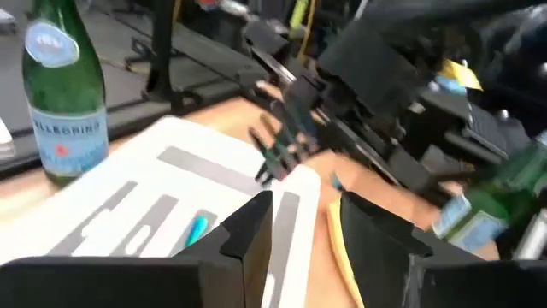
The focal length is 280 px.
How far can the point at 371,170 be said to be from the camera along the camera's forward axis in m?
0.708

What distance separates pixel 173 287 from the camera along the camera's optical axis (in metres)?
0.036

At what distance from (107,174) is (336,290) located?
361 mm

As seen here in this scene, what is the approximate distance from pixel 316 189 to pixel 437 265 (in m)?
0.455

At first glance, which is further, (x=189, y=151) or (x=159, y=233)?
(x=189, y=151)

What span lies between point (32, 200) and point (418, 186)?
1.487 feet

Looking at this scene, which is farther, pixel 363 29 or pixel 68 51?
pixel 68 51

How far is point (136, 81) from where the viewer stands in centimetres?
258.2

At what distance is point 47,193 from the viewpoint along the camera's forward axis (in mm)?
373

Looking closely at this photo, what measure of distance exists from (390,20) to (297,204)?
14.08 inches

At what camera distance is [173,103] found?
0.652 meters

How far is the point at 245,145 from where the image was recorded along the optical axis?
57.5cm

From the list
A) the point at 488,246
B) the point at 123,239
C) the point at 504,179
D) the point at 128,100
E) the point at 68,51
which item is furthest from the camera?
the point at 128,100

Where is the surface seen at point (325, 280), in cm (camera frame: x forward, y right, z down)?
(40.0, 7.1, 17.8)

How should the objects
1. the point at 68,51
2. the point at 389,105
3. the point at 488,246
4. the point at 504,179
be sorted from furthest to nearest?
1. the point at 488,246
2. the point at 504,179
3. the point at 68,51
4. the point at 389,105

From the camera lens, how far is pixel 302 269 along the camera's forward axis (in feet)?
1.291

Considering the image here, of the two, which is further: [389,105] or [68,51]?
[68,51]

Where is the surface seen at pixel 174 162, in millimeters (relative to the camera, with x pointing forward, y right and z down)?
(490, -179, 10)

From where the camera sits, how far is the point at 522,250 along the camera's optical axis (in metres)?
0.565

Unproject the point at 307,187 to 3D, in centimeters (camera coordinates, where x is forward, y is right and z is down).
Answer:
(51.4, 5.8, 5.6)

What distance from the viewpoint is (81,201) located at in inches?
13.51

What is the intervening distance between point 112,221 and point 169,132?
0.211 m

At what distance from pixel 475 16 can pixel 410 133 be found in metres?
0.938
